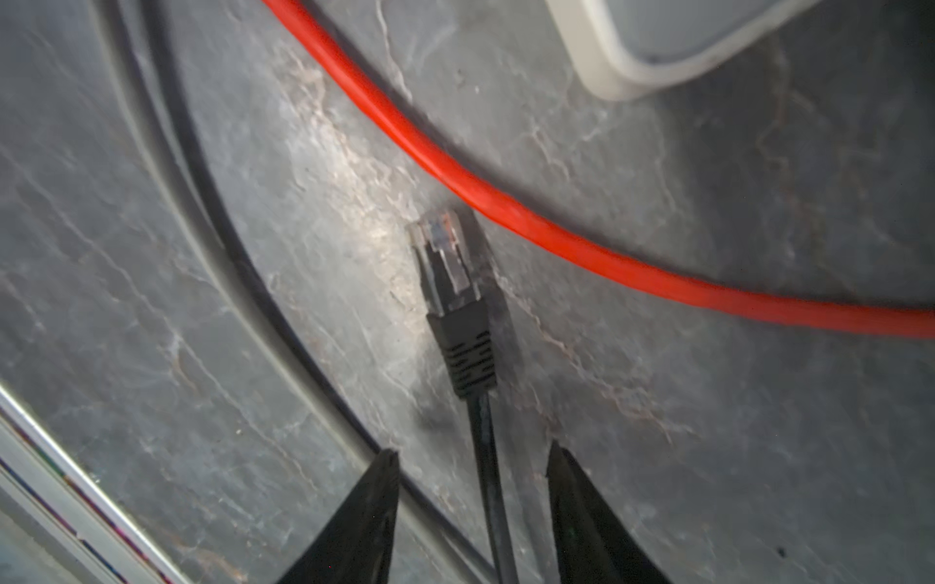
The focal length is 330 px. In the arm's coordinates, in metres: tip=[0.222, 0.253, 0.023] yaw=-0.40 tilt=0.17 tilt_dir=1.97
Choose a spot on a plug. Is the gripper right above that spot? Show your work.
Plug: at (451, 268)
Going straight down, the gripper lands at: (470, 458)
Offset right in the picture ≈ -0.004 m
Offset up in the picture ≈ 0.056 m
Picture right, in the arm's axes = (cos(yaw), sin(yaw)) = (cos(-0.40), sin(-0.40)) = (0.921, -0.389)
Picture up, in the arm's axes = (-sin(yaw), cos(yaw)) = (0.389, 0.921)
Move = offset right × picture right + offset up × picture up = -0.004 × (0.921, -0.389) + 0.056 × (0.389, 0.921) = (0.018, 0.053) m
Goal = tip + move = (0.222, 0.253) + (0.018, 0.053) = (0.240, 0.306) m
Length of the move = √(0.018² + 0.053²) = 0.056 m
Lined up (within 0.02 m)? 0.056 ≥ 0.02, so no
